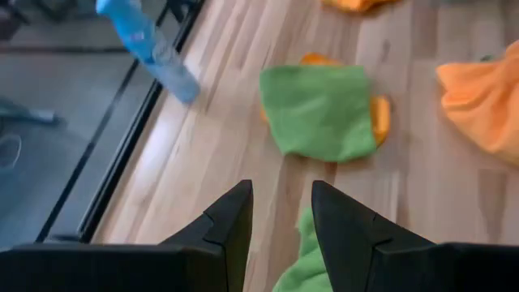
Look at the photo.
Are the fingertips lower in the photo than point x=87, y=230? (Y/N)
N.
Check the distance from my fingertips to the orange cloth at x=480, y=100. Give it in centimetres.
Estimated at 35.6 centimetres.
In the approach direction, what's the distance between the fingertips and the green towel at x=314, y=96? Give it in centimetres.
Roughly 32.2 centimetres ahead of the tips.
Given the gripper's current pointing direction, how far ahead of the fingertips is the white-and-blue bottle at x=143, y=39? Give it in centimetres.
Still 35.0 centimetres.
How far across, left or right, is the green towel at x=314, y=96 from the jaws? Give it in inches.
Estimate: 2.8 inches right.
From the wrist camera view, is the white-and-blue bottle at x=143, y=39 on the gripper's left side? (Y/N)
Y
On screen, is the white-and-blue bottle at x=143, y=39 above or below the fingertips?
The white-and-blue bottle at x=143, y=39 appears above the fingertips in the photo.
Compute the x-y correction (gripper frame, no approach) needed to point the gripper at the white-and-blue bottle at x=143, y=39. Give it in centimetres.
Shift 19.9 centimetres left and 7.7 centimetres up.
